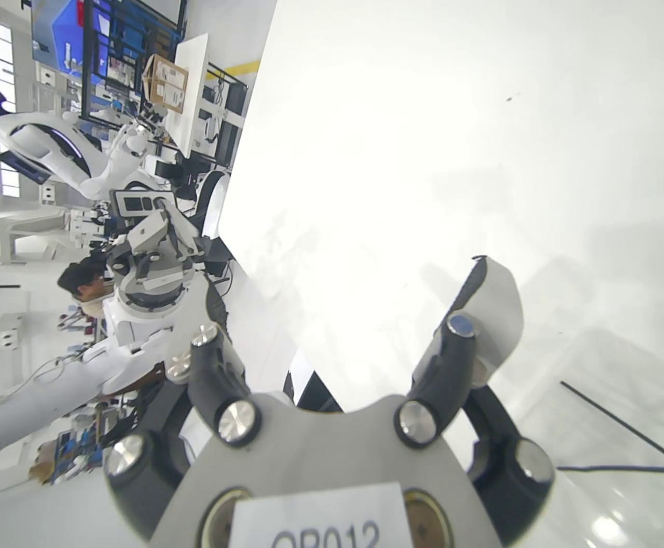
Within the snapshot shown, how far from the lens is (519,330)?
2.99 inches

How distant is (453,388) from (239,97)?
104.89 inches

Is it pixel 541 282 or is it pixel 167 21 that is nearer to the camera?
pixel 541 282

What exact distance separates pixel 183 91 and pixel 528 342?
187.9cm

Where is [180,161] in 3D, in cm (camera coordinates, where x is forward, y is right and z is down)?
(228.8, -154.0, -98.2)

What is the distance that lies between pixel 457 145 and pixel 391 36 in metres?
0.175

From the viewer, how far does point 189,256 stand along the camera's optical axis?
23.9 cm

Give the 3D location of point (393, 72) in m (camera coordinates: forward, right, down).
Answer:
(0.272, 0.067, -0.218)

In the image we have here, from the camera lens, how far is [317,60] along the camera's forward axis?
37.3cm

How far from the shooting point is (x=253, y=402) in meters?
0.060

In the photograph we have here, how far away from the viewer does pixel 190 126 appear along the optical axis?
121.3 centimetres

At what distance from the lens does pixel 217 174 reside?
67.43 inches

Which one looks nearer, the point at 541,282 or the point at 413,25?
the point at 541,282

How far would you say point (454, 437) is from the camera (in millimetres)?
204

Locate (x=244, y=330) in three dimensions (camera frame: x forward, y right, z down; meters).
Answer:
(2.033, -0.802, 0.611)

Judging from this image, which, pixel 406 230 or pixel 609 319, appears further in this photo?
pixel 406 230

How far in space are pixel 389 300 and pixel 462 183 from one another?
0.133 m

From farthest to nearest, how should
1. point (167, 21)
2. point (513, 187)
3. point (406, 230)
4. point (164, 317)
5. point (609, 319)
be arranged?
point (167, 21)
point (164, 317)
point (406, 230)
point (513, 187)
point (609, 319)

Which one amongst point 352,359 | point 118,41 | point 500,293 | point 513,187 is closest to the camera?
point 500,293

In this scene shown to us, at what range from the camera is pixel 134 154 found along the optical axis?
120.4cm

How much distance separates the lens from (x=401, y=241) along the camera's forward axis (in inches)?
9.97

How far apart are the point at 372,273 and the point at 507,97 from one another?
196 millimetres

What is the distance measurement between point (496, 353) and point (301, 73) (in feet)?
1.626
